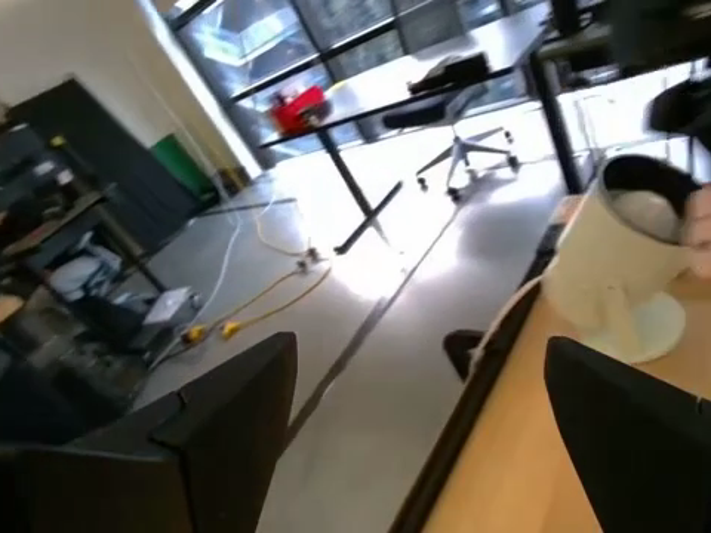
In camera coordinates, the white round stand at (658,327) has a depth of 47cm.
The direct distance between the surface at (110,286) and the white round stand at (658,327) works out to 344cm.
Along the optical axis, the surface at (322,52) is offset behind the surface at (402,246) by 128cm.
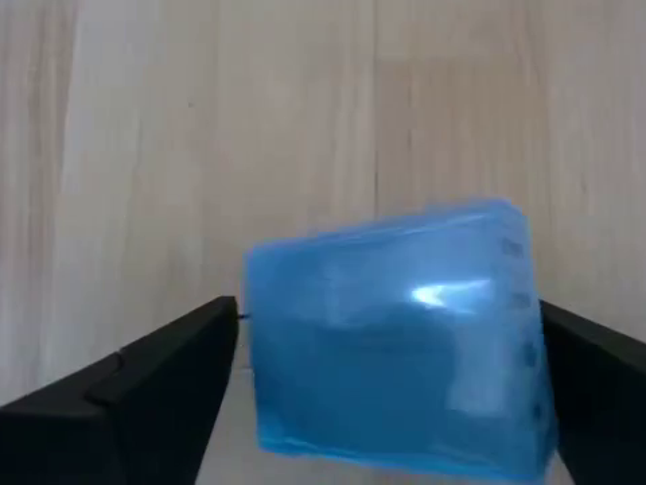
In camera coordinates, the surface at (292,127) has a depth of 12cm.
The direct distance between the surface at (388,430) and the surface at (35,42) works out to 15cm.
